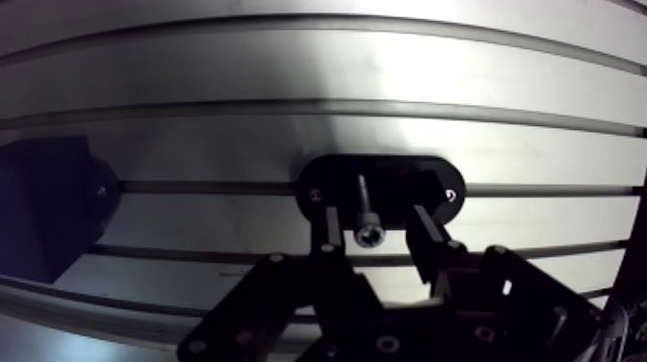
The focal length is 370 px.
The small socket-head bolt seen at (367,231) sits 18 centimeters from the camera.
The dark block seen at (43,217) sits 17 centimeters from the camera.
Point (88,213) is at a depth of 22 centimeters.
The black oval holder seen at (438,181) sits 20 centimeters from the camera.
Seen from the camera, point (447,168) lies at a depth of 21 centimeters.
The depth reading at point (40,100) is 21 centimeters.
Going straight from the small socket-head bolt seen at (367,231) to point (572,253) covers 20 centimeters.
